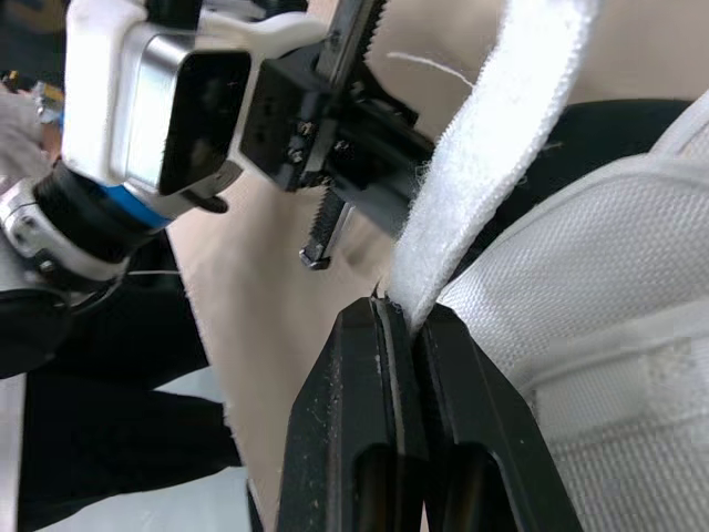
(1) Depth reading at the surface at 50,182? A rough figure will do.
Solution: Approximately 20 centimeters.
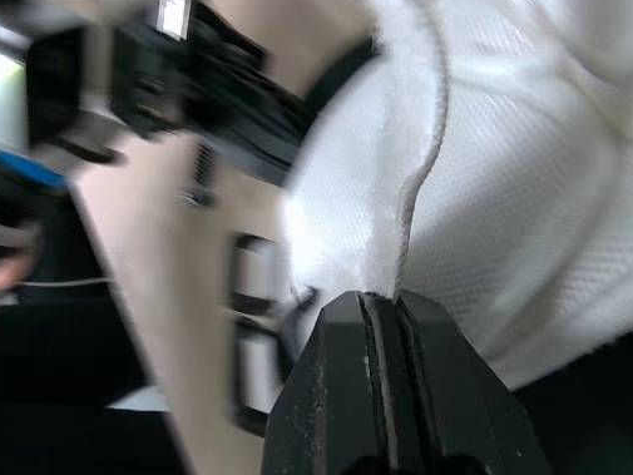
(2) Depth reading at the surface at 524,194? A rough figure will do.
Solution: Approximately 9 centimeters.
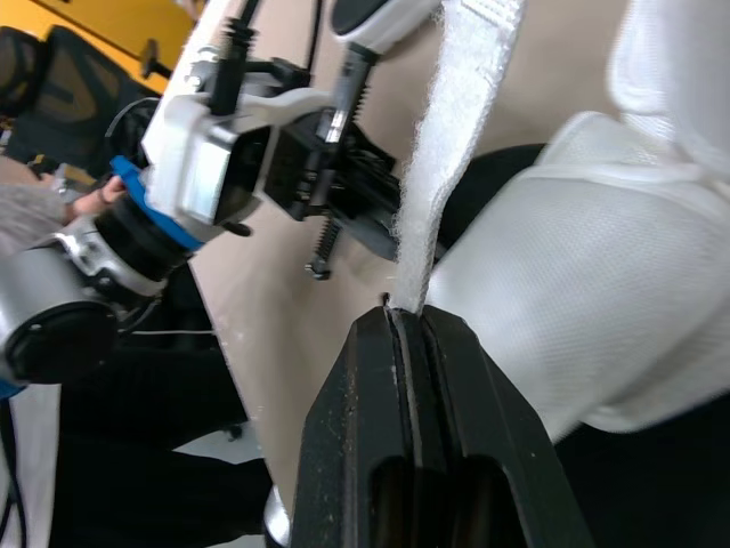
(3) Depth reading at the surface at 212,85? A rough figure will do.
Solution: Approximately 18 centimeters.
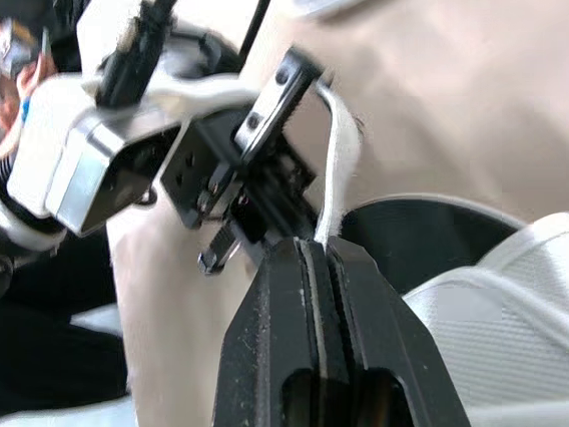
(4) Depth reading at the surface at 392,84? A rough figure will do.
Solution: Approximately 21 centimeters.
